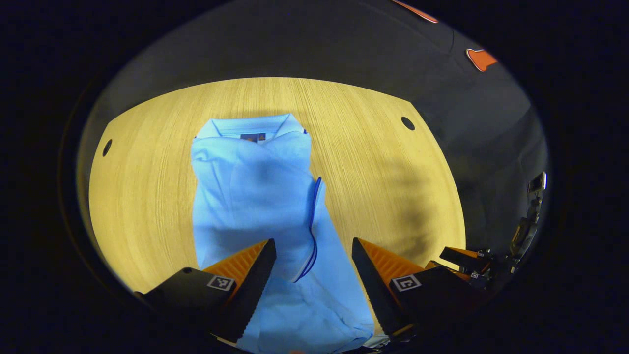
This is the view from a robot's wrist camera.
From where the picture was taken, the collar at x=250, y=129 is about 22.8 centimetres away.
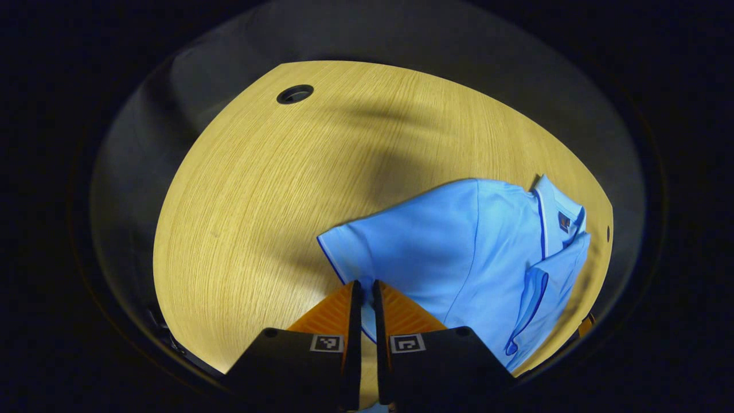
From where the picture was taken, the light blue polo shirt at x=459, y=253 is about 15.0 centimetres away.
